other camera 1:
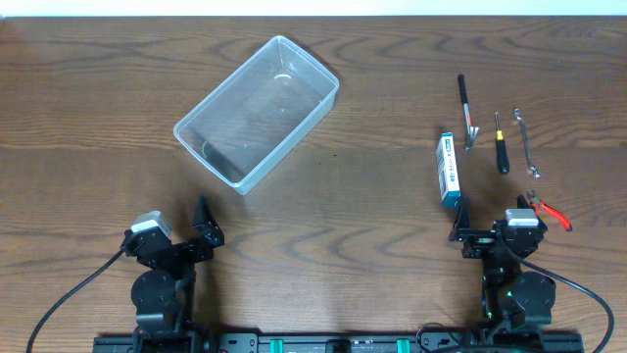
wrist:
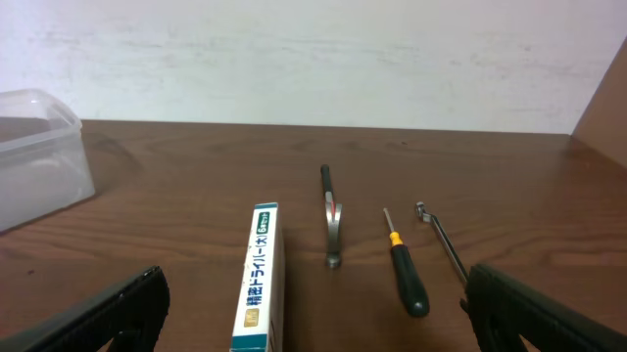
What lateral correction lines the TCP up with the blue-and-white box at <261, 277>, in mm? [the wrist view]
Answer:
31 millimeters left.
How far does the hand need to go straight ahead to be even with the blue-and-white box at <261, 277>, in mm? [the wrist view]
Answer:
82 millimeters.
